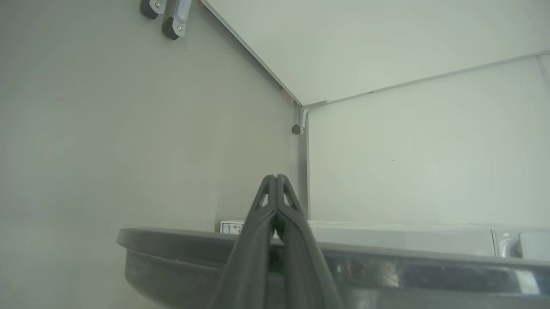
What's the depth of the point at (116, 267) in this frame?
0.442 m
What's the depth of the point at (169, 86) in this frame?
0.612 m
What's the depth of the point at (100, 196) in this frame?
0.437 m
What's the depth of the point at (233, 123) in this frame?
0.831 m
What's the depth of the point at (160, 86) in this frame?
0.585 m
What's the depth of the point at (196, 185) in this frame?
0.648 m
